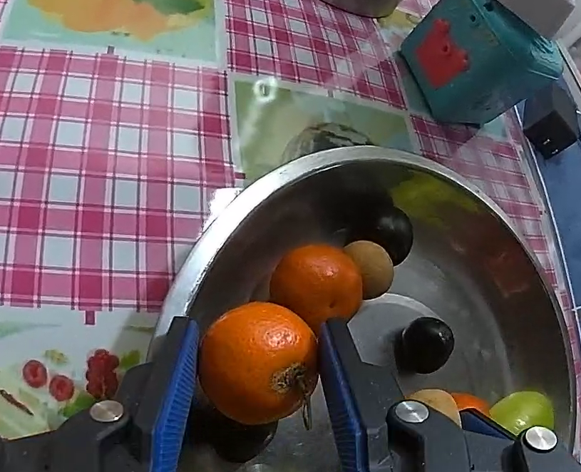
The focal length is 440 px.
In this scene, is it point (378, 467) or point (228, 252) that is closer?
point (378, 467)

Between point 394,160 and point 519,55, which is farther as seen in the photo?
point 519,55

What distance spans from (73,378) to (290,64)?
19.6 cm

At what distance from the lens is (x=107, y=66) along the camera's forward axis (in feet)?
0.61

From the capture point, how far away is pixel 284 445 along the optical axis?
0.16 metres

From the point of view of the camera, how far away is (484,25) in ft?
0.73

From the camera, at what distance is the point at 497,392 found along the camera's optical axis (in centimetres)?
22.2

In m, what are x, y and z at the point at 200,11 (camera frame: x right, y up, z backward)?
(-0.050, 0.128, -0.223)

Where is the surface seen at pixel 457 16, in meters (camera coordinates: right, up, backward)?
(0.108, 0.136, -0.237)

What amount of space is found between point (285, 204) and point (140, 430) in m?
0.11

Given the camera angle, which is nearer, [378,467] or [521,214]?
[378,467]

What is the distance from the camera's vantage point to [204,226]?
18.1 cm

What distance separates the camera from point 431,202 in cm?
21.6

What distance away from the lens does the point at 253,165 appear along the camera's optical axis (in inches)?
7.97

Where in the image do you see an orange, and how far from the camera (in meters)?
[259,371], 0.114 meters

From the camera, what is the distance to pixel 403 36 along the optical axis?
310 millimetres

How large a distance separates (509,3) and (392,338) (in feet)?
0.65

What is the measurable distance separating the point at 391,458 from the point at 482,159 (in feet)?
0.88
